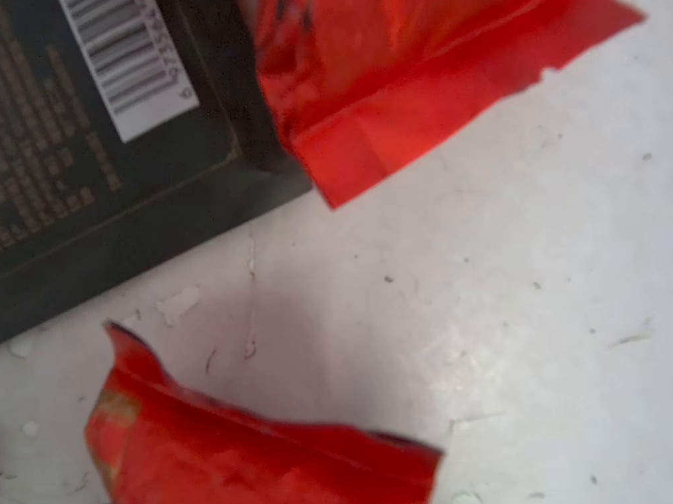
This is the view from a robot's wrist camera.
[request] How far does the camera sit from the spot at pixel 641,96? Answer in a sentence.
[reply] The distance from the camera to the spot at pixel 641,96 is 95 millimeters.
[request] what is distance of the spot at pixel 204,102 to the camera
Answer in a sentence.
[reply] In camera coordinates, the spot at pixel 204,102 has a depth of 83 millimeters.
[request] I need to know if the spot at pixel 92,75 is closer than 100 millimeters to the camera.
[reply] Yes
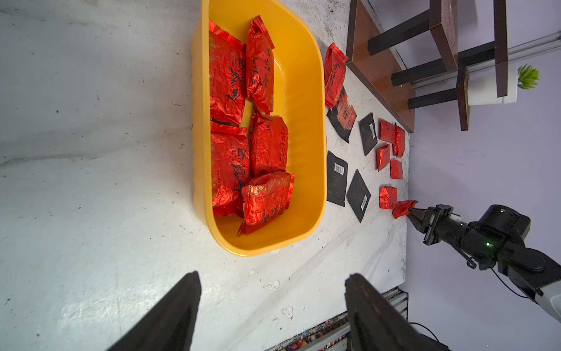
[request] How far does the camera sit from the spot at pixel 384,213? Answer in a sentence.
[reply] The distance from the camera to the spot at pixel 384,213 is 563 millimeters.
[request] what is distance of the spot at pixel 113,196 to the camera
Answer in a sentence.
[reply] In camera coordinates, the spot at pixel 113,196 has a depth of 168 millimeters.
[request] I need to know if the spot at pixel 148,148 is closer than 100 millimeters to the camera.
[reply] No
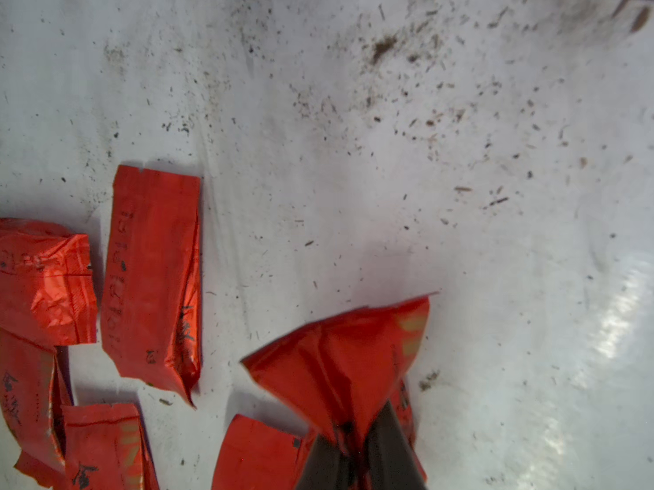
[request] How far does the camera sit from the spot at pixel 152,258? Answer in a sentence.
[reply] The distance from the camera to the spot at pixel 152,258 is 146 millimeters.
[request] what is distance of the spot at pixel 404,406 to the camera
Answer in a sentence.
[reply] In camera coordinates, the spot at pixel 404,406 has a depth of 113 millimeters.
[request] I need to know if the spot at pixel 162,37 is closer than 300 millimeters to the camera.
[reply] Yes
